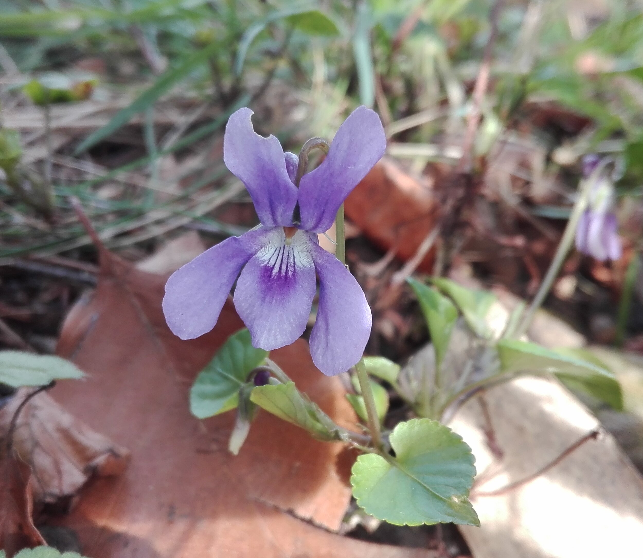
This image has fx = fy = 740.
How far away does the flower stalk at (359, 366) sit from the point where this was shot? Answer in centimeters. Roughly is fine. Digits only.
6
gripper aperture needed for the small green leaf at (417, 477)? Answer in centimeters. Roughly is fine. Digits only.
1
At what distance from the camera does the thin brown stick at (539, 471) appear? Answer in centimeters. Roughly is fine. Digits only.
8
